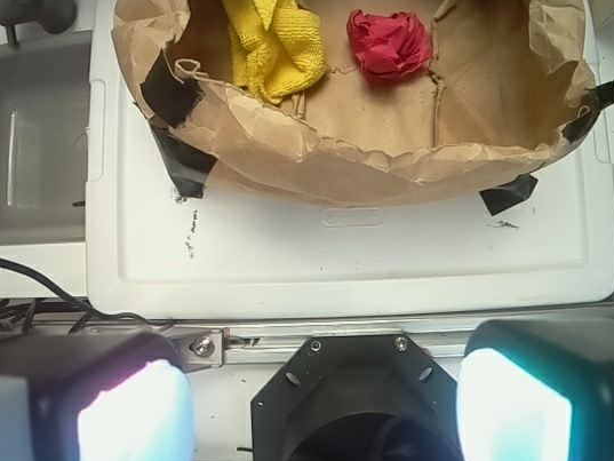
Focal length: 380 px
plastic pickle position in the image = Not in this picture
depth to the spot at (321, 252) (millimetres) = 276
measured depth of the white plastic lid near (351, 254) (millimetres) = 276
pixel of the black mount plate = (357, 413)
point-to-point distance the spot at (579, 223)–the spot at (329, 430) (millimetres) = 233
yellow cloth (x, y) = (272, 40)
